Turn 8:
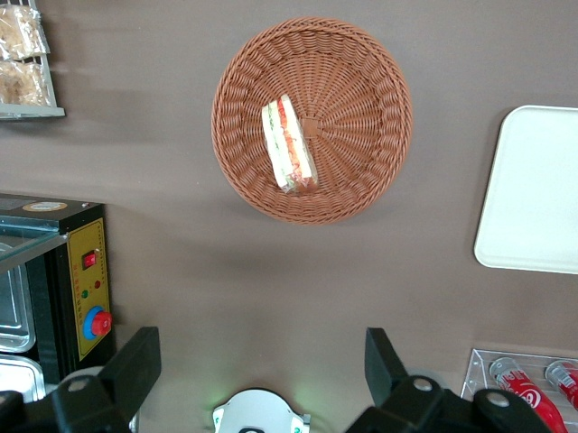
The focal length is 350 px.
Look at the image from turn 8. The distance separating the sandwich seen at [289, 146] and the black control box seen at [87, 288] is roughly forty-two centimetres.
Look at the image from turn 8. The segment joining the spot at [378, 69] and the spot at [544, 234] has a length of thirty-nine centimetres.
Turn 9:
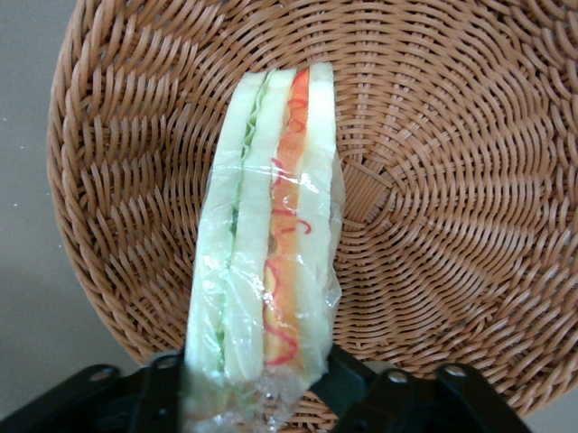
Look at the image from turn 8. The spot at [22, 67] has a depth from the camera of fifty-two centimetres.
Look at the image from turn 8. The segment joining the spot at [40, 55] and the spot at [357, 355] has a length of seventy-four centimetres.
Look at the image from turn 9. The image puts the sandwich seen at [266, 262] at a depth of eleven centimetres.
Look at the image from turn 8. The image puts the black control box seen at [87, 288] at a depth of fifty-nine centimetres.
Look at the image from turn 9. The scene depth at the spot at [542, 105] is eighteen centimetres.
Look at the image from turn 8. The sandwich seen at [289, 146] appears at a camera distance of forty-seven centimetres.
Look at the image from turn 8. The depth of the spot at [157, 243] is sixty-four centimetres.
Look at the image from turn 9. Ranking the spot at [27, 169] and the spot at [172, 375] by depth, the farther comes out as the spot at [27, 169].
